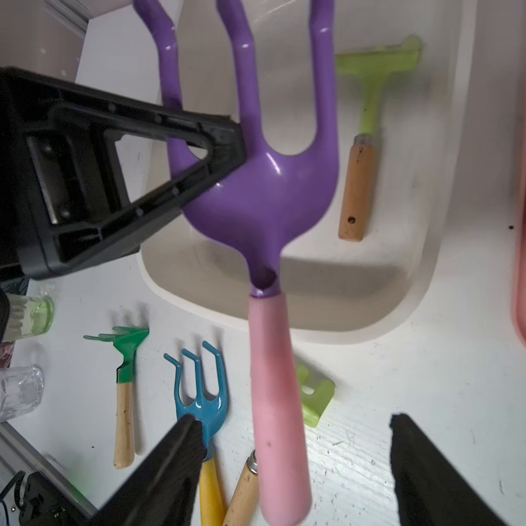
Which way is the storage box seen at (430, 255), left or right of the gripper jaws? Pretty sure it's right.
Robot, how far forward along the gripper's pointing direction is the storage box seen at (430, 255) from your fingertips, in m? Around 0.098 metres to go.
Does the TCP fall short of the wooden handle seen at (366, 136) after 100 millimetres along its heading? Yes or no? Yes.
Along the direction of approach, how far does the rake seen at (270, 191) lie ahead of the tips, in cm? 6.2 centimetres in the pointing direction.
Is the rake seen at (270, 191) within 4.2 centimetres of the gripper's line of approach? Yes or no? No.
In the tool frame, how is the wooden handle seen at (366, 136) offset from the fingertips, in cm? Move 6.5 centimetres to the right, 6.2 centimetres up and 22.1 centimetres forward.
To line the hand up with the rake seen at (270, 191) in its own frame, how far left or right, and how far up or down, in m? In the gripper frame, pointing the fingers straight at the rake seen at (270, 191) calls for a shift of 0.010 metres to the left and 0.056 metres up.
